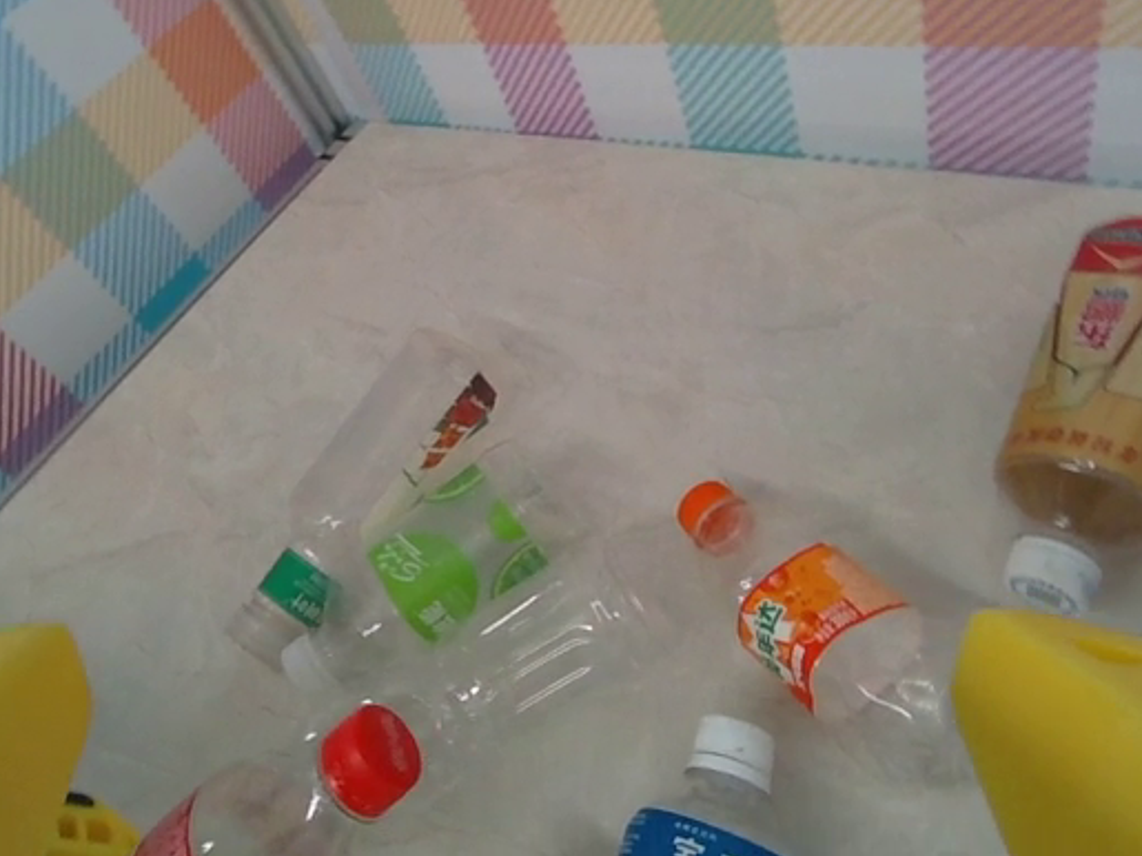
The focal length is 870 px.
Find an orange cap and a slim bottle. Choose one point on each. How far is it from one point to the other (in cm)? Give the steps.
Orange cap: pixel (697, 513), depth ≈ 41.3 cm
Slim bottle: pixel (721, 817), depth ≈ 30.4 cm
Difference across the image ≈ 8.6 cm
Depth difference = 41.3 − 30.4 = 10.9 cm
Straight-line distance = √(difference across the image² + depth difference²) = √(8.6² + 10.9²) = 13.9 cm
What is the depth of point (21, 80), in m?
0.703
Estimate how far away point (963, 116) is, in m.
0.524
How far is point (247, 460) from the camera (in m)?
0.607
